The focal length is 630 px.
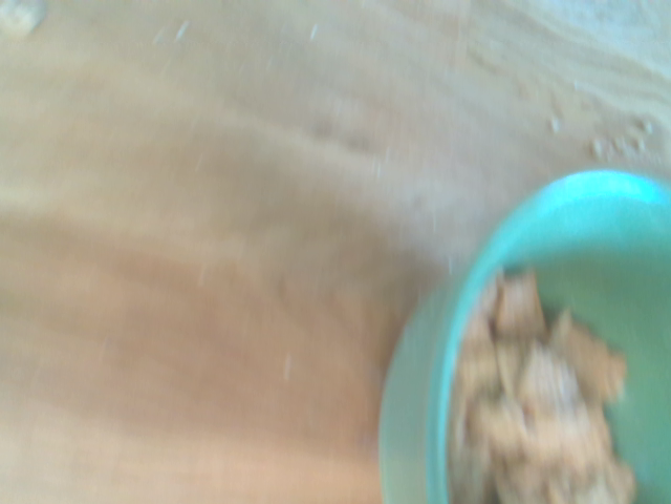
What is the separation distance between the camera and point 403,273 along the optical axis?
0.225 m

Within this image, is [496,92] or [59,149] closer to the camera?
[59,149]

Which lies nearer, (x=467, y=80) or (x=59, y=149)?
(x=59, y=149)

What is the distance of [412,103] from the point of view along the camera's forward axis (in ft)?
0.788

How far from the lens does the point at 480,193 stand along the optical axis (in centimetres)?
24.8

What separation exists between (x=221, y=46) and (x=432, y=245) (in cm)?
10.0

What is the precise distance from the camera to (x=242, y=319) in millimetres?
193

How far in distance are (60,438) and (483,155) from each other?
0.178m

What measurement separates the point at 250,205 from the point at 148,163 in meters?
0.033

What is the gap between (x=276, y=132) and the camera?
211 mm

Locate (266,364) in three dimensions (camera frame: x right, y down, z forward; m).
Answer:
(-0.022, 0.036, 0.193)

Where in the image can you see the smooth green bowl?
(439,348)

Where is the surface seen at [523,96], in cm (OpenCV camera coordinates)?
(7.8, -6.4, 27.0)

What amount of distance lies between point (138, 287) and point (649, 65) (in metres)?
0.269

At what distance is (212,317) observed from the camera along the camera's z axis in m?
0.188

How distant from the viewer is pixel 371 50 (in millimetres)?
235

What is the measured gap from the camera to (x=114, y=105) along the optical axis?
0.187 m

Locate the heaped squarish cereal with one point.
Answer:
(540, 399)
